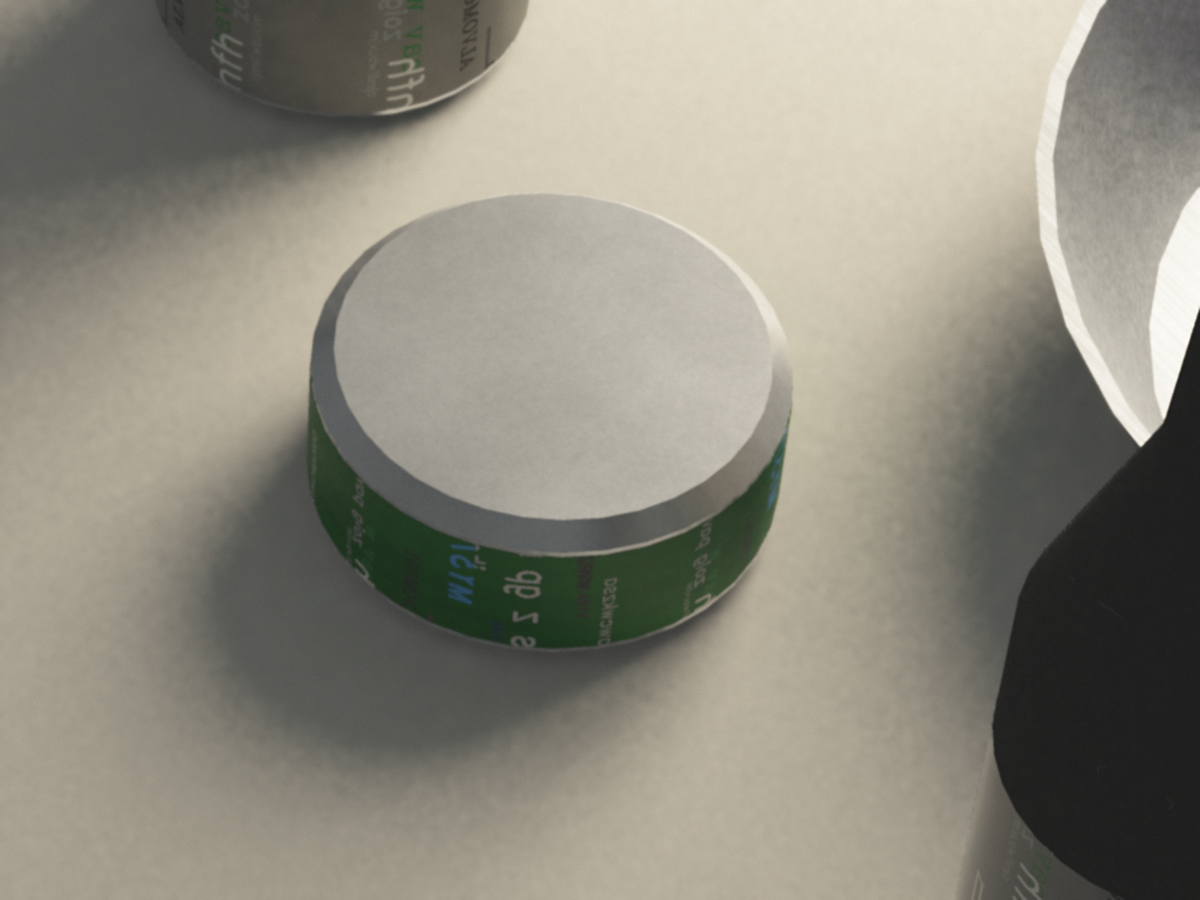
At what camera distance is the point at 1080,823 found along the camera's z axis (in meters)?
0.680

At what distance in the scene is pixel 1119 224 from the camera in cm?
90.4

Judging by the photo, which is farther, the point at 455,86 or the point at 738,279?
the point at 455,86

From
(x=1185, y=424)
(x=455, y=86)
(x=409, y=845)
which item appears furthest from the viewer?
(x=455, y=86)

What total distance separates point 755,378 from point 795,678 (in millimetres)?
53

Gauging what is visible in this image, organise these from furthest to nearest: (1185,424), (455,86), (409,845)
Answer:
(455,86) → (409,845) → (1185,424)

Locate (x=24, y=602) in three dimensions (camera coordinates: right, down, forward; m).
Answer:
(-0.101, 0.027, 0.853)

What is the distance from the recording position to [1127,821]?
2.207 feet

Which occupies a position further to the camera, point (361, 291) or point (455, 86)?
point (455, 86)

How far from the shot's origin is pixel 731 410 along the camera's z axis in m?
0.847

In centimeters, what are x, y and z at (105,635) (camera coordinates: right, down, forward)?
(-8.6, 3.2, 85.0)

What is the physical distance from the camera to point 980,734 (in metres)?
0.848

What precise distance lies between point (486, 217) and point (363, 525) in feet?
0.213

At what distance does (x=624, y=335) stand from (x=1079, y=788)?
0.668ft

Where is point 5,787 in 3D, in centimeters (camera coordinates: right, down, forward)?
(-10.1, 5.7, 82.7)

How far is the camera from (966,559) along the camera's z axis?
0.874 metres

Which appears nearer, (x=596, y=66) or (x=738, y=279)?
(x=738, y=279)

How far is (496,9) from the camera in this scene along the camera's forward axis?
93.0cm

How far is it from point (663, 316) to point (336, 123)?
105 millimetres

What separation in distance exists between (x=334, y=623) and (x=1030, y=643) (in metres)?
0.206

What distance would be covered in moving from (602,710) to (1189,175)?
0.171m

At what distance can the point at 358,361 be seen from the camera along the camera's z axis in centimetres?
84.9

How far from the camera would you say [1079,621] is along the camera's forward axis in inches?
26.30
